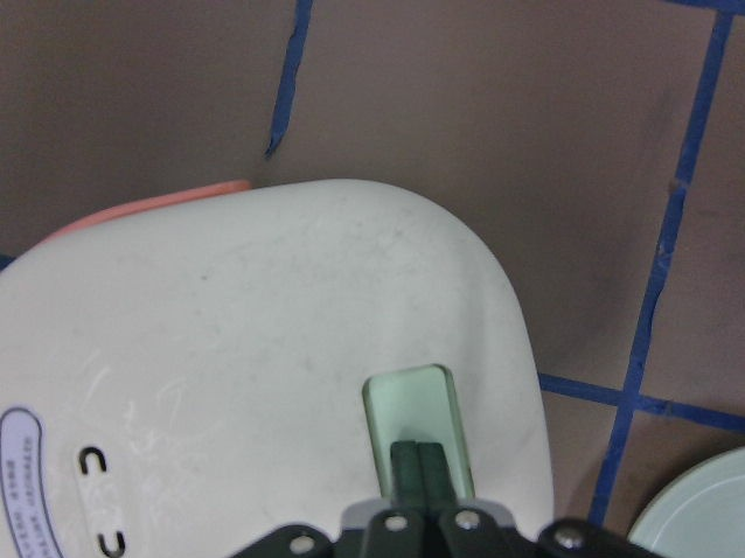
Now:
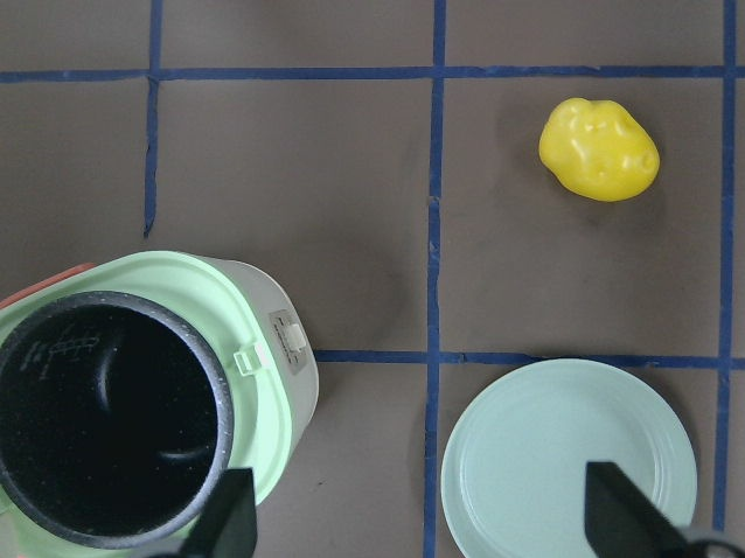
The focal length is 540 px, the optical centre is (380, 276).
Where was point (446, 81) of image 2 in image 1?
[737, 19]
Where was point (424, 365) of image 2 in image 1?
[613, 409]
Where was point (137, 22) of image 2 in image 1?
out of view
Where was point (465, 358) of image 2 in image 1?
[670, 410]
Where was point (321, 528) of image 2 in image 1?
out of view
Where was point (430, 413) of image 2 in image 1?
[606, 473]
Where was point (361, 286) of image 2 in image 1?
[551, 284]
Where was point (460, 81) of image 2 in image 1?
out of view
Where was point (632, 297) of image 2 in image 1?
out of view
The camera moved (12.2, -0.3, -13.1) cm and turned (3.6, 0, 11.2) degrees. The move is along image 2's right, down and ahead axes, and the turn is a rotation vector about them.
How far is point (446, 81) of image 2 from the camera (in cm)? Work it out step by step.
In image 1: (737, 19)
Lens distortion: small
Without the rotation = (737, 19) rotated by (-3.6, 0, -11.2) degrees = (674, -2)
Parallax in x = 674 - 446 = 228 px
Pixels from centre = 674 - 380 = 294 px
Depth = (focal length * move right - pixels from centre * move ahead) / parallax = (540 * 12.2 - 294 * (-13.1)) / 228 = (6588 - (-3851.4)) / 228 = 10439.4 / 228 = 45.8 cm
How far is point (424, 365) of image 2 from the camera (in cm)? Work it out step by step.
In image 1: (613, 409)
Lens distortion: small
Without the rotation = (613, 409) rotated by (-3.6, 0, -11.2) degrees = (642, 396)
Parallax in x = 642 - 424 = 218 px
Pixels from centre = 642 - 380 = 262 px
Depth = (focal length * move right - pixels from centre * move ahead) / parallax = (540 * 12.2 - 262 * (-13.1)) / 218 = (6588 - (-3432.2)) / 218 = 10020.2 / 218 = 46.0 cm
